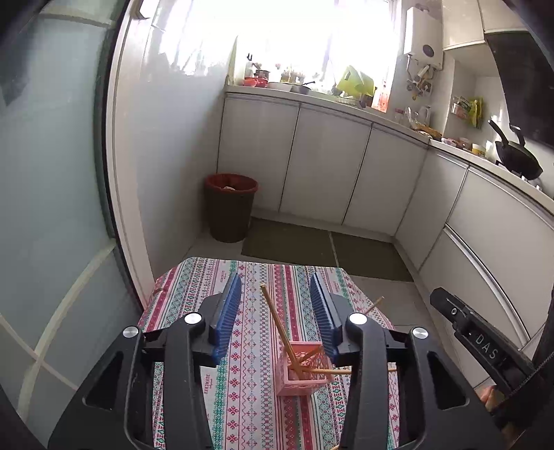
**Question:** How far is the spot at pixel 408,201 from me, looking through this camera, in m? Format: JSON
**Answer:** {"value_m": 1.16}

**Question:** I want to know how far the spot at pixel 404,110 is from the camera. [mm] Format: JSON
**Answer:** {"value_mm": 1291}

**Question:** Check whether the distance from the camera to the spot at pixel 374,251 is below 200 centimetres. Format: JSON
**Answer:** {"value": true}

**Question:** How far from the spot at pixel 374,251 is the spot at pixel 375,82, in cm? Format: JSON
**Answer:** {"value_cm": 133}

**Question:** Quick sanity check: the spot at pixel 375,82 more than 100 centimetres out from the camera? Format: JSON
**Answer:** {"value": true}

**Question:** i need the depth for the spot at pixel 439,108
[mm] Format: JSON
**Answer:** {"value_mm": 1098}

